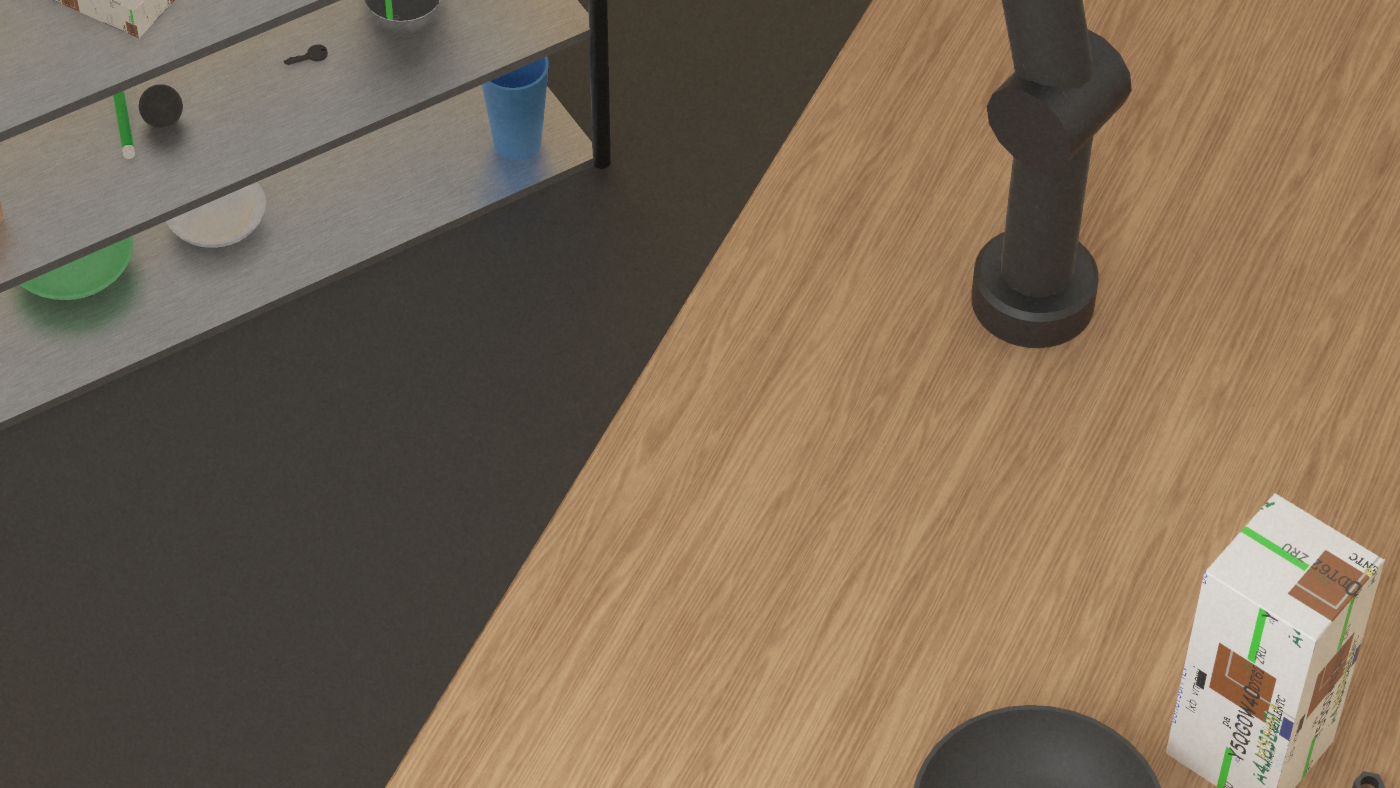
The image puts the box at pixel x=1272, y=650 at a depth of 6.2ft.
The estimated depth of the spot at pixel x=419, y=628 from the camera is 9.8ft.
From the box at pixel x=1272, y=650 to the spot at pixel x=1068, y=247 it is 1.2ft.
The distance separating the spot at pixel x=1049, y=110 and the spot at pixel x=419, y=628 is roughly 3.7ft.
